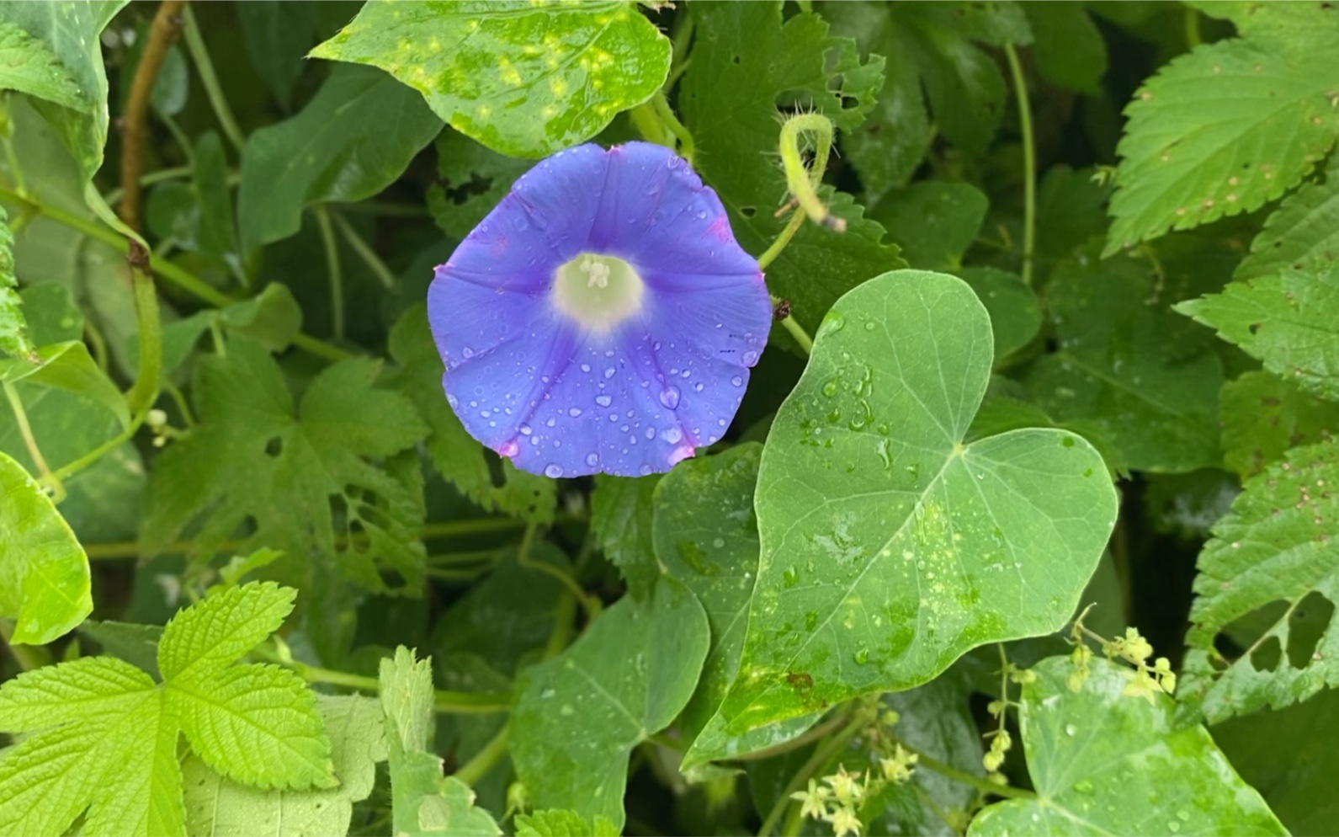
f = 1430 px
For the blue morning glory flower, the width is 62 millimeters.
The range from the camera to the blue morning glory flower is 283 millimeters.
